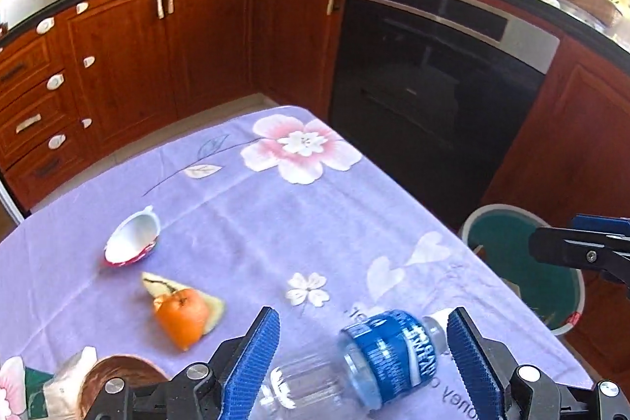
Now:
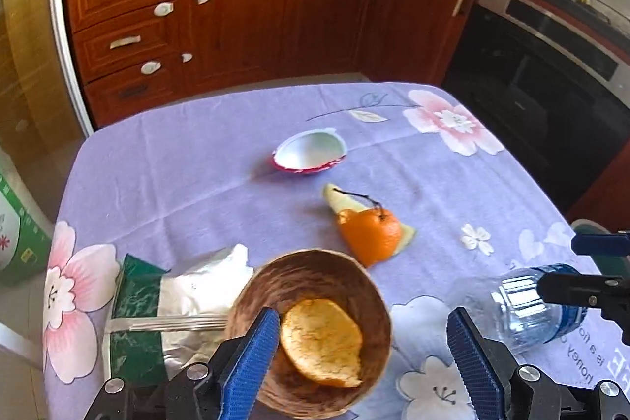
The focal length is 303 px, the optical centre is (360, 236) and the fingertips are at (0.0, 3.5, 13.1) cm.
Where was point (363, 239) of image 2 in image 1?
[170, 326]
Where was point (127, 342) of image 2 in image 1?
out of view
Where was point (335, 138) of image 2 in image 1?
[152, 218]
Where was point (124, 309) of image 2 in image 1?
[30, 413]
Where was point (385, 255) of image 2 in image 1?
[192, 339]
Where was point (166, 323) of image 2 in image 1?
out of view
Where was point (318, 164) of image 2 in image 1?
[137, 251]
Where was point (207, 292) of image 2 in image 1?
[70, 394]
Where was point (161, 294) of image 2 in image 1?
[45, 398]
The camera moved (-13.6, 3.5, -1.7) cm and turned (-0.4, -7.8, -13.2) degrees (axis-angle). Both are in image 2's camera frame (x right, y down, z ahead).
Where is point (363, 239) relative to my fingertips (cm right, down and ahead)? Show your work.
Same point in image 1: (170, 326)
Lens distortion: too large to triangulate
Estimated depth: about 23.2 cm
Right of the camera = (x - centre x) * depth / focal length = (363 - 360) * 23.2 / 303 = 0.2 cm
Down from the camera = (y - centre y) * depth / focal length = (239 - 236) * 23.2 / 303 = 0.2 cm
From the fingertips = (right, down, depth) - fingertips = (0.2, 0.2, 23.2) - (0.0, 3.5, 13.1) = (0.2, -3.3, 10.1) cm
Between the fingers? no
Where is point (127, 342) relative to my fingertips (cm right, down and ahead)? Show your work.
Same point in image 1: out of view, so can't triangulate
Estimated depth: about 14.6 cm
Right of the camera: about -15.3 cm
Down from the camera: about 7.0 cm
From the fingertips = (right, down, depth) - fingertips = (-15.3, 7.0, 14.6) - (0.0, 3.5, 13.1) = (-15.3, 3.5, 1.5) cm
Between the fingers? no
